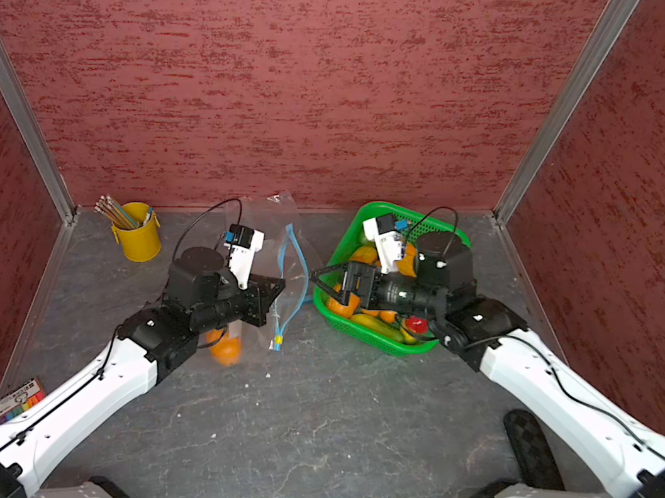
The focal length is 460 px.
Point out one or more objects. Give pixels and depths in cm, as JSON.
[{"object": "sticks in yellow cup", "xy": [105, 204], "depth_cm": 99.8}]
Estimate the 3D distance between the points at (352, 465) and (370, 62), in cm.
78.6
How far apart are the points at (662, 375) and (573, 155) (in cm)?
47.7
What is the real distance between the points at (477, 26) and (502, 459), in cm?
82.1
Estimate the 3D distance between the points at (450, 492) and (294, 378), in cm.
34.0
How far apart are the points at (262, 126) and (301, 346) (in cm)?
50.6
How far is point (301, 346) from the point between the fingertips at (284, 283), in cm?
26.9
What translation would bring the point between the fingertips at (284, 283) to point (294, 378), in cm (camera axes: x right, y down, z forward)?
2.8, 20.6, 17.5
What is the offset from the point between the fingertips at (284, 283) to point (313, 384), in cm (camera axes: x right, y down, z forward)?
6.7, 21.6, 16.8
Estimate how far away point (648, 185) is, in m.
0.800
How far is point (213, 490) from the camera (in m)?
0.802
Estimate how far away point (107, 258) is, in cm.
113.3
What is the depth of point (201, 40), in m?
0.898
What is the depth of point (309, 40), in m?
0.894
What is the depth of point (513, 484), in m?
0.671
